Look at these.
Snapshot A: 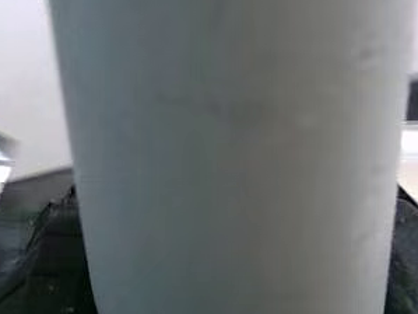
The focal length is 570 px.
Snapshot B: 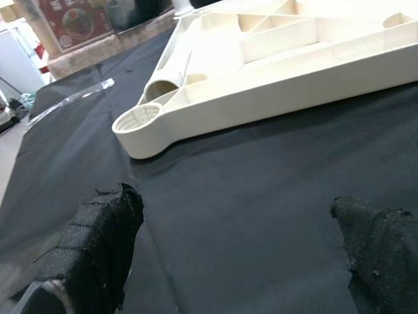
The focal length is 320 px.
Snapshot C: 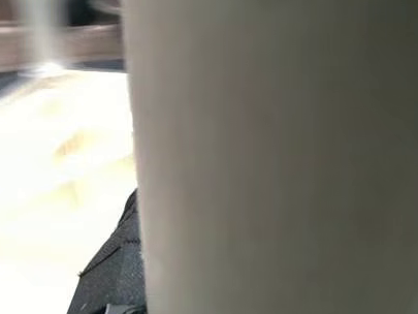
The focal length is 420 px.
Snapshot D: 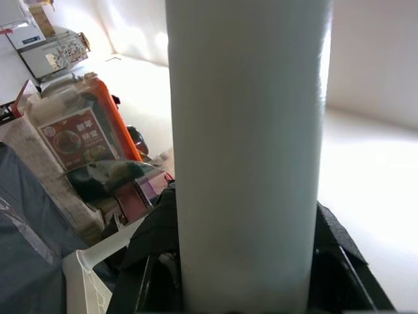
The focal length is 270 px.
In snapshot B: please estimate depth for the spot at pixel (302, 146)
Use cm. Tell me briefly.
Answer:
Approximately 25 cm.
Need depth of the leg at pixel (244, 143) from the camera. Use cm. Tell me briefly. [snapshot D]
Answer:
About 5 cm.
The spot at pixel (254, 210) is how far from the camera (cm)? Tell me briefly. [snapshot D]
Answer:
The depth is 5 cm.
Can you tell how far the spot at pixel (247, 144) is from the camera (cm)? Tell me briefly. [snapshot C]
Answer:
It's 5 cm away.
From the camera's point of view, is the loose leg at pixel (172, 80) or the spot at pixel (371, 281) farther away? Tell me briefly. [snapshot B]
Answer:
Farther: the loose leg at pixel (172, 80)
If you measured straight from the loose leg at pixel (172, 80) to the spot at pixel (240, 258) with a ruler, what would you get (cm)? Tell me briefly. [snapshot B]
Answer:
It's about 22 cm.
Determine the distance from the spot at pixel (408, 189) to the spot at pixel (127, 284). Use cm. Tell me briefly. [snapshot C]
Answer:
approx 4 cm
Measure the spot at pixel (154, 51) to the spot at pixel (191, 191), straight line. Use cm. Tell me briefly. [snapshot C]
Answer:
Straight line: 2 cm.
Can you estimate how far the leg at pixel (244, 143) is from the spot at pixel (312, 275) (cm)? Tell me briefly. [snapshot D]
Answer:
4 cm or so.
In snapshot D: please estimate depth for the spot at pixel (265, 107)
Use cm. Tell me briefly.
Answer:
Roughly 5 cm.
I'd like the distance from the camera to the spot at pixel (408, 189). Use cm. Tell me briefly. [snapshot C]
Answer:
Roughly 5 cm from the viewpoint.
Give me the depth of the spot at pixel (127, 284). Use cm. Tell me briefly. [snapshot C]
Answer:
Roughly 7 cm.
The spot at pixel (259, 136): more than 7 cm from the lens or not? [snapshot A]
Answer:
No.
